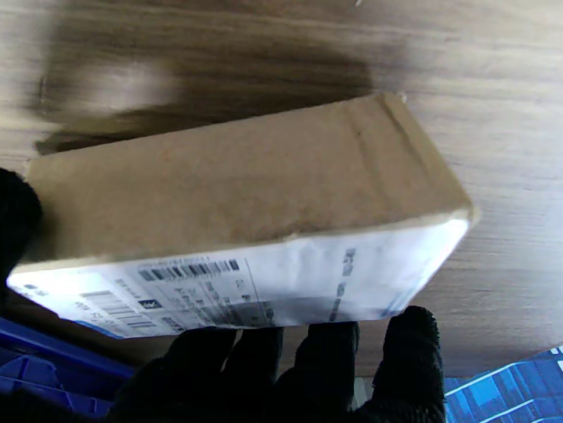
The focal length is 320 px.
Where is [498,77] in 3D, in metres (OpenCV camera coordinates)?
(0.065, -0.040, 0.109)

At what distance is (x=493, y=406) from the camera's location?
0.466 metres

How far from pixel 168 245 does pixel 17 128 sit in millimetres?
79

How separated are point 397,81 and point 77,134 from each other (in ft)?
0.349

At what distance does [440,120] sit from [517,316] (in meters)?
0.248

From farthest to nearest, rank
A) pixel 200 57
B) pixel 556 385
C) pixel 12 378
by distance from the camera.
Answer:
pixel 556 385
pixel 12 378
pixel 200 57

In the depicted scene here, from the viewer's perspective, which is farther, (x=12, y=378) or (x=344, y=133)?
(x=12, y=378)

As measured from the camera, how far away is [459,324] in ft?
0.970

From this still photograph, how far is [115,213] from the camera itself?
0.075 meters

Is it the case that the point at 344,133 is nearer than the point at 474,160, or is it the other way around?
the point at 344,133

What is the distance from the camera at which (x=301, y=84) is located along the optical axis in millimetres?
101

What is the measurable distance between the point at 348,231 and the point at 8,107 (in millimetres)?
110

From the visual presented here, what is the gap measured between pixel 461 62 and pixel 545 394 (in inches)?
22.09

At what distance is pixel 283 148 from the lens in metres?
0.081

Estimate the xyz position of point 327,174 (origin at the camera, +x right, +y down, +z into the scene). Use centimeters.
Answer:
(1.0, -0.8, 7.6)

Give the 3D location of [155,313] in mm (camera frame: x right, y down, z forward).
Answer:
(-41, 33, 98)

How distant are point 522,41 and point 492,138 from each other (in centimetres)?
3.6

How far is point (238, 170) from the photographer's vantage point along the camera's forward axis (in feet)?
0.257

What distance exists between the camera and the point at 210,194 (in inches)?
2.98

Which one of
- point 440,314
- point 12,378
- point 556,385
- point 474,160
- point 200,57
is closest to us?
point 200,57

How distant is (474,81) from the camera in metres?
0.109

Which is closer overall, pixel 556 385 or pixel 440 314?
pixel 440 314

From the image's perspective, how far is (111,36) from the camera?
0.081 meters
